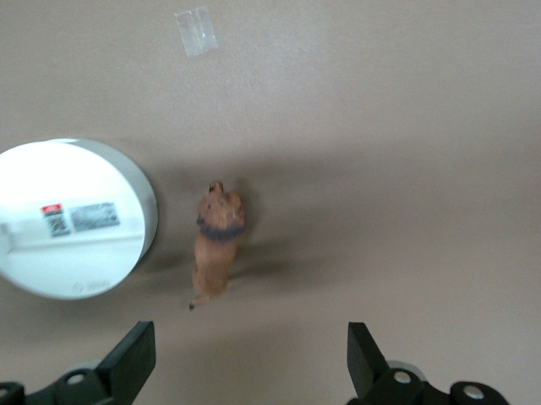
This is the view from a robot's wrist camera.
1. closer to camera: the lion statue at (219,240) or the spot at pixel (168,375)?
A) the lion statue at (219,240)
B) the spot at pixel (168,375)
A) the lion statue at (219,240)
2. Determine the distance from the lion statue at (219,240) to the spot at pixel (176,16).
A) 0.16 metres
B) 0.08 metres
A) 0.16 metres
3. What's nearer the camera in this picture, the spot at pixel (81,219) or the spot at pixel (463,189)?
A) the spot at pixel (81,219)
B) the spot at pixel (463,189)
A) the spot at pixel (81,219)
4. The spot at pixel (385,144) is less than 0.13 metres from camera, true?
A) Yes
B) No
B) No
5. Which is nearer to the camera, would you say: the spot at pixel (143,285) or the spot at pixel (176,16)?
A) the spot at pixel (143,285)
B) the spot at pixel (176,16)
B) the spot at pixel (176,16)
